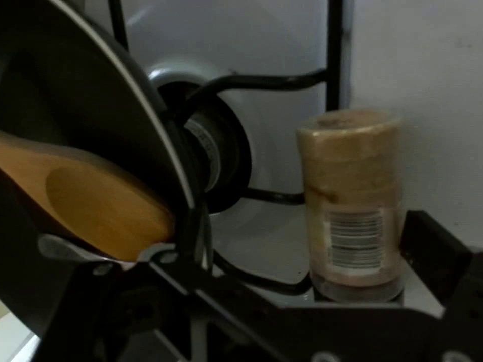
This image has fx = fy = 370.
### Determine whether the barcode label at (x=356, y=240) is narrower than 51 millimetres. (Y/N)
Y

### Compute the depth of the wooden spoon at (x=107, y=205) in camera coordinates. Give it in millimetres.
Approx. 212 millimetres

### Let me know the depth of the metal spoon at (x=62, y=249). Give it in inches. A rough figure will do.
Approx. 11 inches

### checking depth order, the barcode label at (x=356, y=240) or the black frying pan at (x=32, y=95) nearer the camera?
The barcode label

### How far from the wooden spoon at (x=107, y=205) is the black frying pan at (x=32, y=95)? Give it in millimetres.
Approx. 96 millimetres

